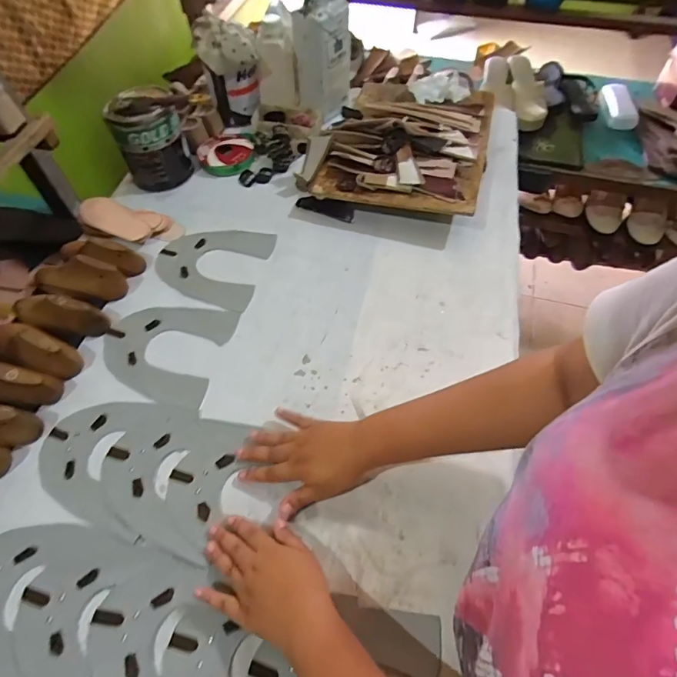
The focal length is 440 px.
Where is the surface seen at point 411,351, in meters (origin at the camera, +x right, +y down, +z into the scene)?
(0.097, 0.018, 0.589)

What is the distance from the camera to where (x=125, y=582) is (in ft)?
1.441

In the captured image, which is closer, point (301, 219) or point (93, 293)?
point (93, 293)

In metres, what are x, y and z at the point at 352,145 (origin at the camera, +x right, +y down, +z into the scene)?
(0.023, -0.313, 0.715)

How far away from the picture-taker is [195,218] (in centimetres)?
73.8

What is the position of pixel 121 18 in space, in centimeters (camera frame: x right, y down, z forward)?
(-71.5, -105.2, 145.0)

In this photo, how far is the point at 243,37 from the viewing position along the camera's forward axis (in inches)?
29.70

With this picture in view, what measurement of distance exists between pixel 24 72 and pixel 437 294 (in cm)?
109.1

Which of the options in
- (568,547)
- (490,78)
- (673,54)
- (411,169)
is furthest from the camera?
(673,54)

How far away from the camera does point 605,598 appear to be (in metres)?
0.176

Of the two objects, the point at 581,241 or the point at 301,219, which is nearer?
the point at 301,219

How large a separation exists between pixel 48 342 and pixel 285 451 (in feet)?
1.052

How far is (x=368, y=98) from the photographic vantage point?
86.4 cm

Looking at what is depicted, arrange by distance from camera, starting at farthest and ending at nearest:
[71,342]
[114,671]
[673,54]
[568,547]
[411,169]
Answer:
[673,54] > [411,169] > [71,342] > [114,671] > [568,547]

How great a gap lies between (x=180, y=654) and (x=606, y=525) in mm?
403

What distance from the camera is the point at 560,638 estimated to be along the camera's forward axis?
0.183 meters

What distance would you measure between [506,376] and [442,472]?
0.147 m

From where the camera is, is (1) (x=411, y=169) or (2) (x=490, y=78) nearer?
(1) (x=411, y=169)

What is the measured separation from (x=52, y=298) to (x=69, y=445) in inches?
7.47

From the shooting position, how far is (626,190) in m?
1.038

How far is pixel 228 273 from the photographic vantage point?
661 mm

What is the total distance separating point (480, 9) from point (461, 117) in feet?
1.169

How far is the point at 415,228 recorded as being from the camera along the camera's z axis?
0.718 m
